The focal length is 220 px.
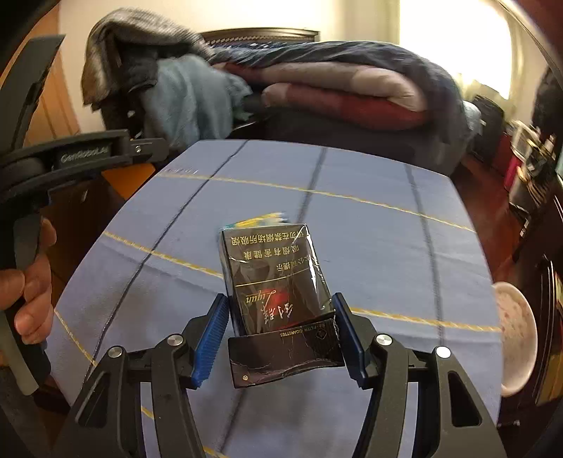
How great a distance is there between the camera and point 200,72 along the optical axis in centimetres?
49.4

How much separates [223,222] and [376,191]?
0.713ft

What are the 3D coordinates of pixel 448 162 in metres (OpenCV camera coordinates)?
(0.456, -0.213, 0.411)

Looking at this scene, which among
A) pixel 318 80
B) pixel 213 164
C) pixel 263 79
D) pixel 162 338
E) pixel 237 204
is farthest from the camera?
pixel 263 79

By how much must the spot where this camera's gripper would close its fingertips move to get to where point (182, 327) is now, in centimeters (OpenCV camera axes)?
(-8.8, 4.1, 4.3)

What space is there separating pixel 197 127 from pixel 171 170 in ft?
0.909

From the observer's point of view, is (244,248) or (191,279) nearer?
(244,248)

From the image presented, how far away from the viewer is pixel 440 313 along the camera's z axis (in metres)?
0.160

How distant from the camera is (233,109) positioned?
627 mm

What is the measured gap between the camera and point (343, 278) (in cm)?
19.8

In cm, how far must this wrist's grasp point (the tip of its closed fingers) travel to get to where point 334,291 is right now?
7.8

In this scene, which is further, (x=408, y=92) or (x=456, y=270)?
(x=408, y=92)

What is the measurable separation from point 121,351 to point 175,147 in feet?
1.953

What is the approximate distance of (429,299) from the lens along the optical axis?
17.1cm

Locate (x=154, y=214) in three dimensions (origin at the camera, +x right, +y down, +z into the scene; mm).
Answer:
(-183, -41, 281)

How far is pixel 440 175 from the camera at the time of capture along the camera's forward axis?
32.4cm

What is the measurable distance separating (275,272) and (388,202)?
0.230 meters

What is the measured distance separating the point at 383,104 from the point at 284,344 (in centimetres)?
50.7

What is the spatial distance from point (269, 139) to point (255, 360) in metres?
0.811

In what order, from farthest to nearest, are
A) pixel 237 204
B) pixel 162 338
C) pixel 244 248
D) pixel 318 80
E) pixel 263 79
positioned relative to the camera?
1. pixel 263 79
2. pixel 318 80
3. pixel 237 204
4. pixel 162 338
5. pixel 244 248

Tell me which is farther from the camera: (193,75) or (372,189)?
(193,75)

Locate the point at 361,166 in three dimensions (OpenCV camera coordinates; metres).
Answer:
(0.143, -0.129, 0.333)

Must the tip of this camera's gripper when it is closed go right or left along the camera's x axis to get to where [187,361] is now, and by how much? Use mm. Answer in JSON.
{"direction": "left", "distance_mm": 33}

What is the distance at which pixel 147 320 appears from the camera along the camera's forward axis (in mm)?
176

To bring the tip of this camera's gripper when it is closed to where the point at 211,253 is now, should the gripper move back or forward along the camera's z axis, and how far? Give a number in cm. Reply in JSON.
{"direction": "forward", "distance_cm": 9.7}

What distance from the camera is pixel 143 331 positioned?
0.168 m

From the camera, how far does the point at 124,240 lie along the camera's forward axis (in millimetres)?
250
